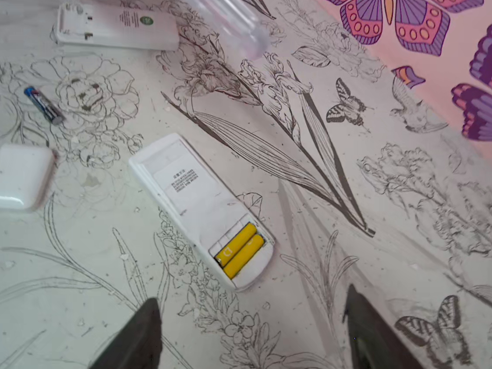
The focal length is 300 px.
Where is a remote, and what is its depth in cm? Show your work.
Location: (192, 198)
Opposite edges: (154, 142), (259, 276)
Size in pixels = sqrt((259 - 154)^2 + (276 - 142)^2) = 170 px
Physical size: about 14.7 cm
Distance = focal length * physical size / size in pixels = 300 * 14.7 / 170 = 25.9 cm
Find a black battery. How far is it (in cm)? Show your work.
Location: (44, 104)
Opposite edges: (26, 88), (61, 122)
Size in pixels = sqrt((61 - 26)^2 + (122 - 88)^2) = 49 px
Physical size: about 4.5 cm
Distance = focal length * physical size / size in pixels = 300 * 4.5 / 49 = 27.6 cm
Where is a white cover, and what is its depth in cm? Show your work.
Location: (17, 178)
Opposite edges: (6, 210), (28, 145)
Size in pixels = sqrt((28 - 6)^2 + (210 - 145)^2) = 69 px
Physical size: about 5.0 cm
Distance = focal length * physical size / size in pixels = 300 * 5.0 / 69 = 21.7 cm
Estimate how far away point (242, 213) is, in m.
0.266
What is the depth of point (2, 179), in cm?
22.4
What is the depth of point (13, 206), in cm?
22.1
